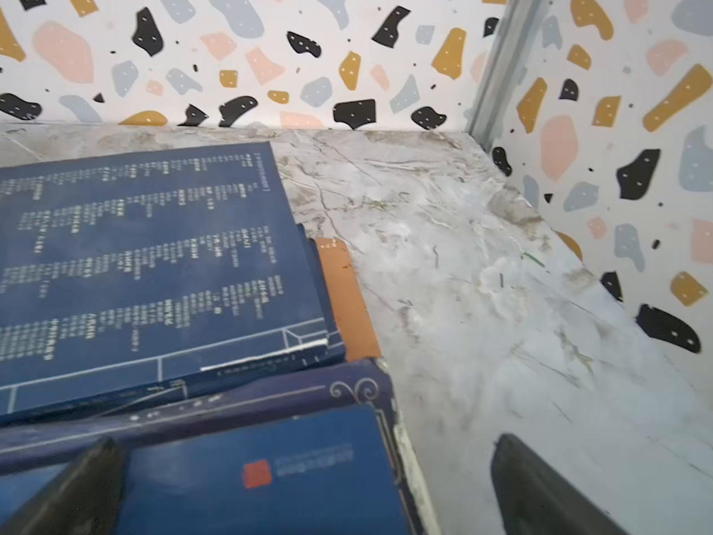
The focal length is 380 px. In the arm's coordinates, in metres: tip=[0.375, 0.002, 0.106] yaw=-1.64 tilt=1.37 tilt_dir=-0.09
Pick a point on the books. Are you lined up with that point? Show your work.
Books: at (272, 518)
Going straight down, the gripper lands at: (308, 469)
Error right in the image ~ -0.008 m
Error up in the image ~ -0.010 m
Image right, in the arm's axes = (cos(yaw), sin(yaw)) = (cos(-1.64), sin(-1.64)) = (-0.069, -0.998)
Image up, in the arm's axes = (-sin(yaw), cos(yaw)) = (0.998, -0.069)
Move = error right * image right + error up * image up = -0.008 * (-0.069, -0.998) + (-0.010) * (0.998, -0.069) = (-0.009, 0.009) m
New position = tip + move = (0.375, 0.002) + (-0.009, 0.009) = (0.366, 0.011) m
Length of the move = sqrt((-0.009)**2 + 0.009**2) = 0.013 m
Lined up (within 0.02 m)? 0.013 < 0.02, so yes
